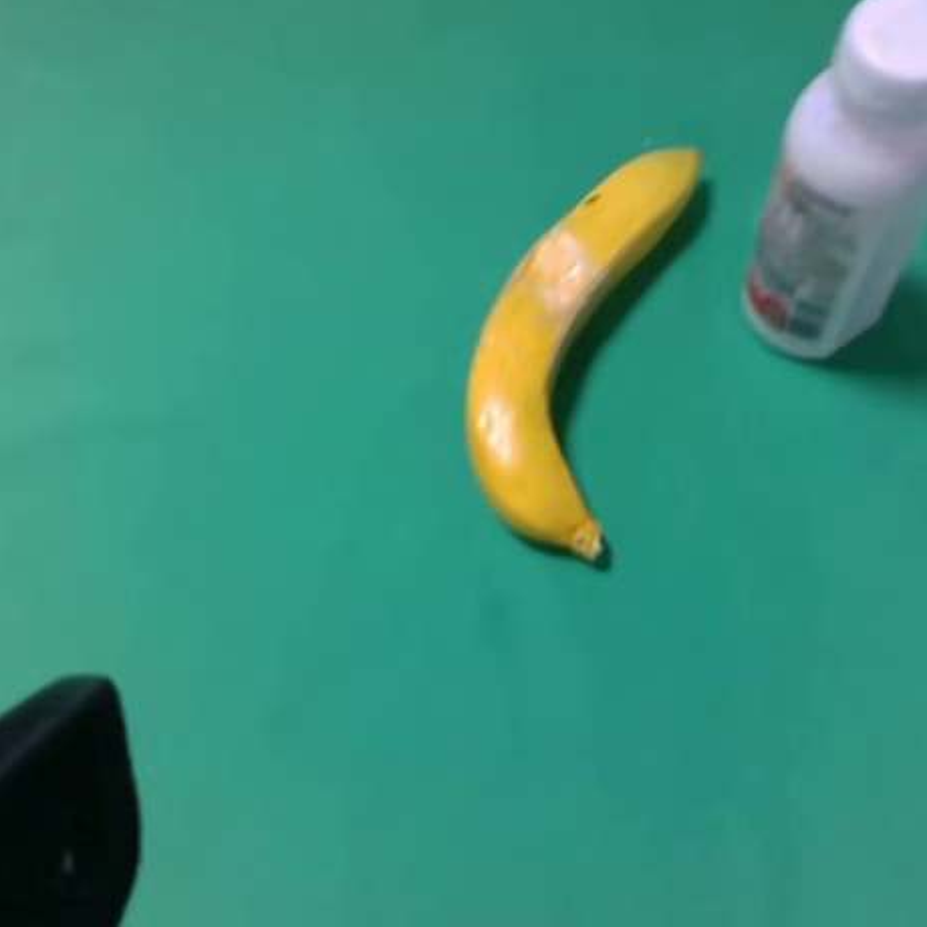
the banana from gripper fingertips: 362mm
